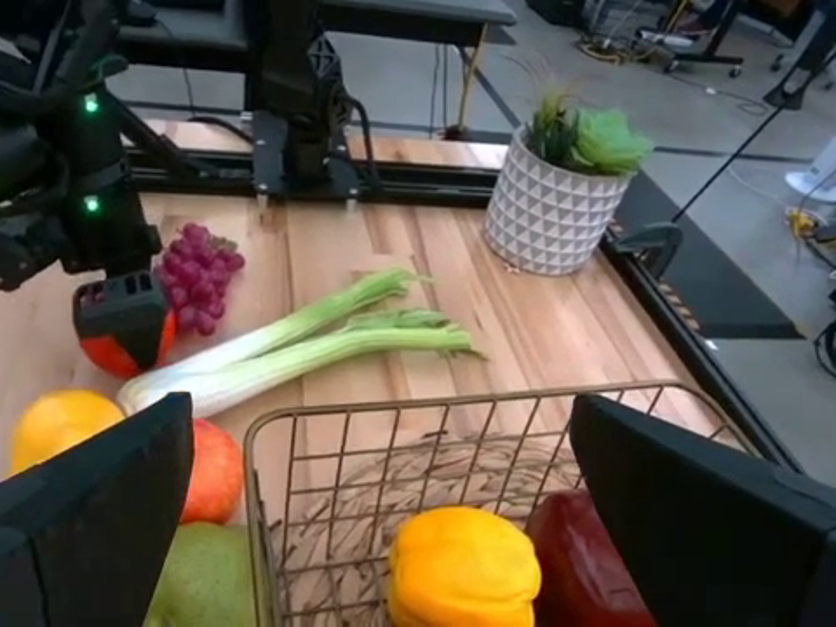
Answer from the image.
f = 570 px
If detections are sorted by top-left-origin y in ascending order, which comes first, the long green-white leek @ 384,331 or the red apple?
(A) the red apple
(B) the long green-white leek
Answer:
B
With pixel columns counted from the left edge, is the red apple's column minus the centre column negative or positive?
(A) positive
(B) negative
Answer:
B
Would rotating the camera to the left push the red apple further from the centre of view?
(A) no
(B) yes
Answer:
A
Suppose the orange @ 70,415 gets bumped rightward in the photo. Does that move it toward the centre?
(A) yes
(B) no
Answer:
A
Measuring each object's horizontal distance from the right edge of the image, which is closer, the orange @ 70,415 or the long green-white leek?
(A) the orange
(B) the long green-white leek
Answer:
B
